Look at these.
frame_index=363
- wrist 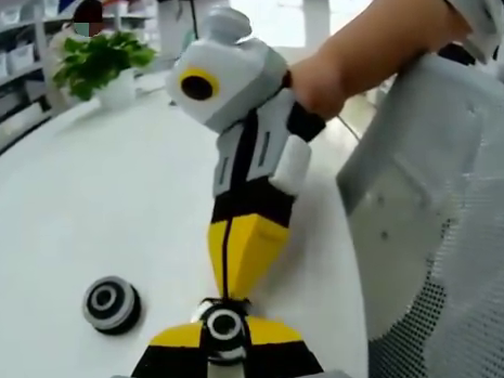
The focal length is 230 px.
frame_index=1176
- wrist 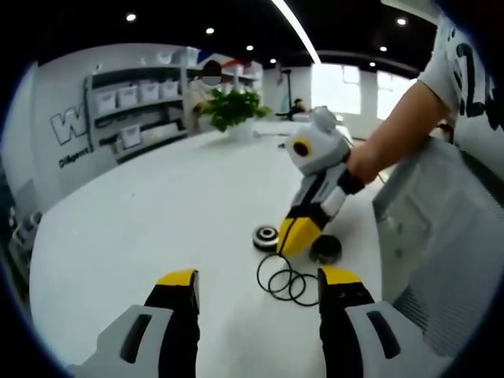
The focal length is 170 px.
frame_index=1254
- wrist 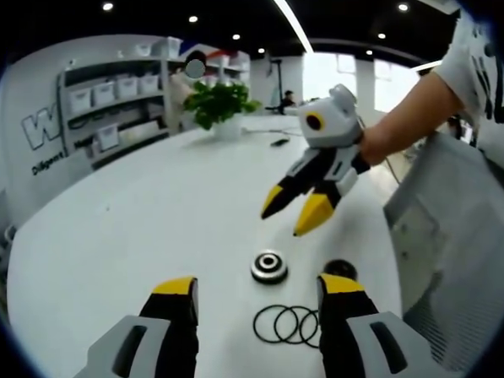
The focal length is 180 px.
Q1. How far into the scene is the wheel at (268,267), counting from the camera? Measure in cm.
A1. 18.2

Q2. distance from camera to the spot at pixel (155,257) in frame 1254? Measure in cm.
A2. 22.0

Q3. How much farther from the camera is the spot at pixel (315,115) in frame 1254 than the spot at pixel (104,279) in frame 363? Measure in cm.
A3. 7.3

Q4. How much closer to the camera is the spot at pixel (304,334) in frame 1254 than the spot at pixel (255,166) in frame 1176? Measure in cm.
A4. 39.0

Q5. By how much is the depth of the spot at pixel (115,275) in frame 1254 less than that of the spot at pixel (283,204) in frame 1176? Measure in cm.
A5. 13.8

